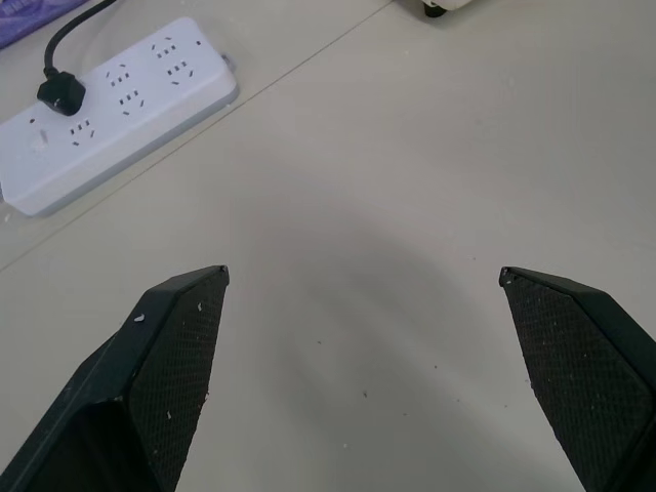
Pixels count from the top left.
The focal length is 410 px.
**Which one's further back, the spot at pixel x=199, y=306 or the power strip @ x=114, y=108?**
the power strip @ x=114, y=108

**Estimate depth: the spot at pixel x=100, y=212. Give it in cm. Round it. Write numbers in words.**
twenty-nine centimetres

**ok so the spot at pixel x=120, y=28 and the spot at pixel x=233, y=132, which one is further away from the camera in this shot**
the spot at pixel x=120, y=28

